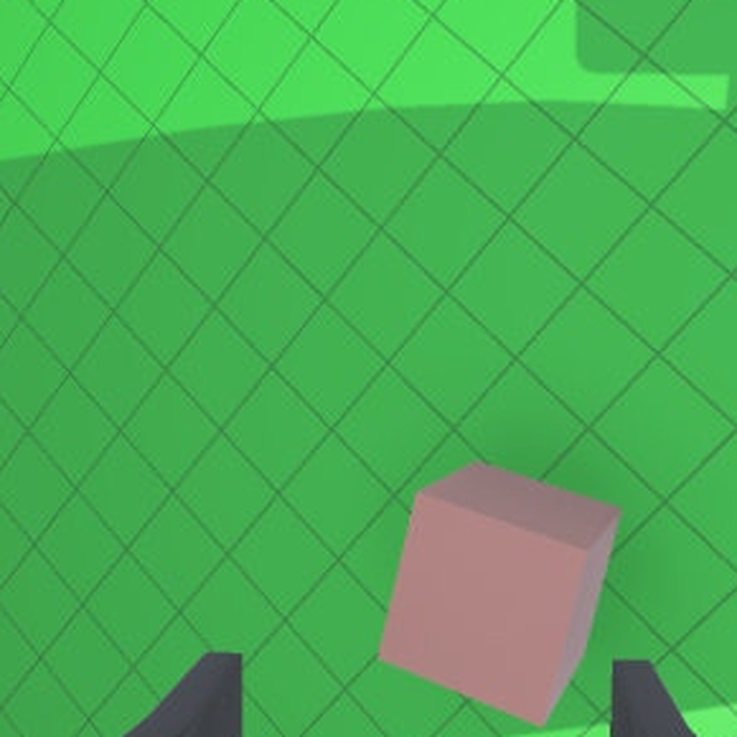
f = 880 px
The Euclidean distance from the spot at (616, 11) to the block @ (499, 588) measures 15.0 centimeters.
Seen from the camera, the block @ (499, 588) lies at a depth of 20.3 centimeters.
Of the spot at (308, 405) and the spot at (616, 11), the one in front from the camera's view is the spot at (616, 11).
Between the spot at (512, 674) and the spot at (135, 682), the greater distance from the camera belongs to the spot at (135, 682).
